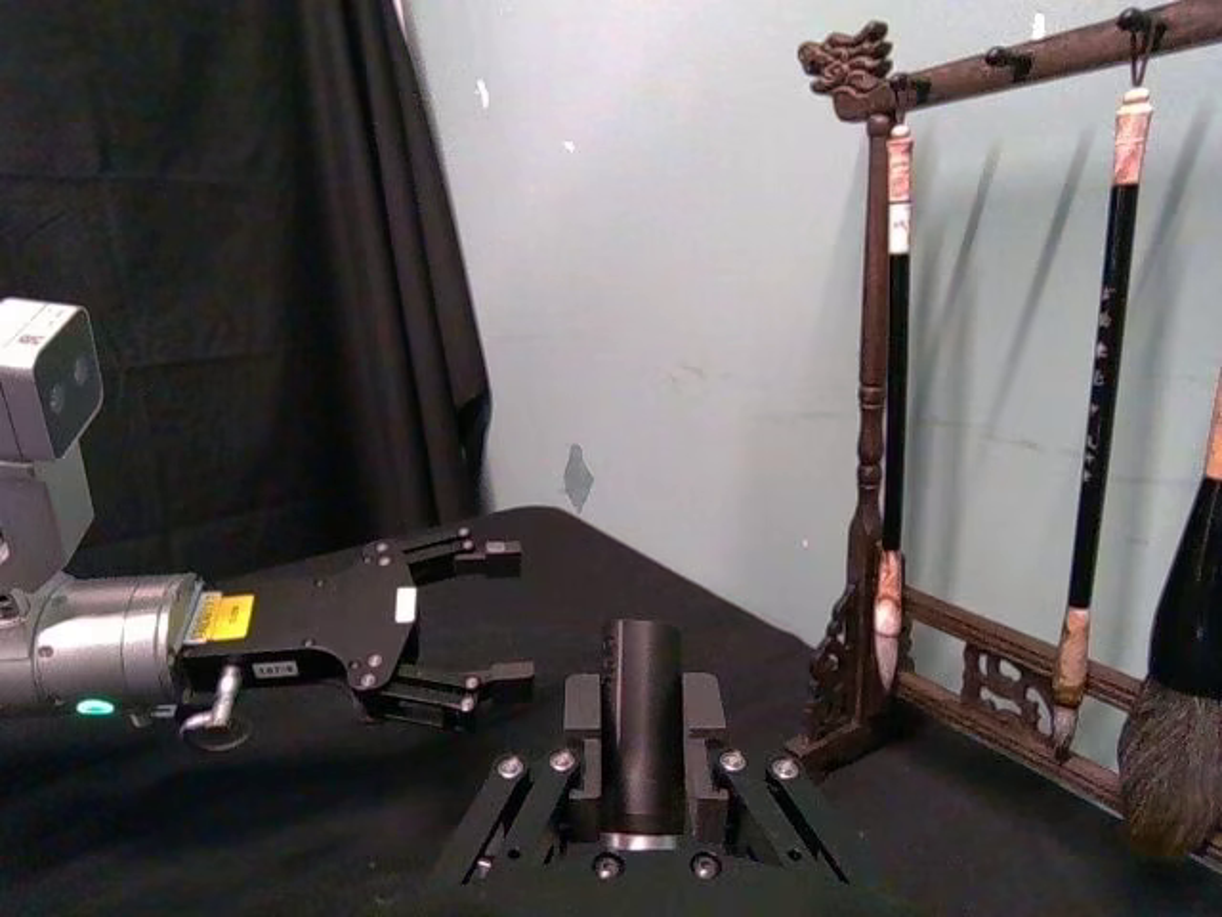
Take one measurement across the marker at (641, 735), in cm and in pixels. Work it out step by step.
Physical size ≈ 1.5 cm
Edges: (602, 735), (682, 735)
Size in pixels = 682 - 602 = 80 px
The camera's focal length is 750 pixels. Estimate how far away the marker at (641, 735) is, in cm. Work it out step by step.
Distance = focal length * physical size / size in pixels = 750 * 1.5 / 80 = 14.1 cm
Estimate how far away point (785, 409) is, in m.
0.512
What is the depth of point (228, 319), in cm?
80.9
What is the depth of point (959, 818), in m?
0.366
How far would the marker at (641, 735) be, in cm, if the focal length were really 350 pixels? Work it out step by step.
Distance = focal length * physical size / size in pixels = 350 * 1.5 / 80 = 6.6 cm
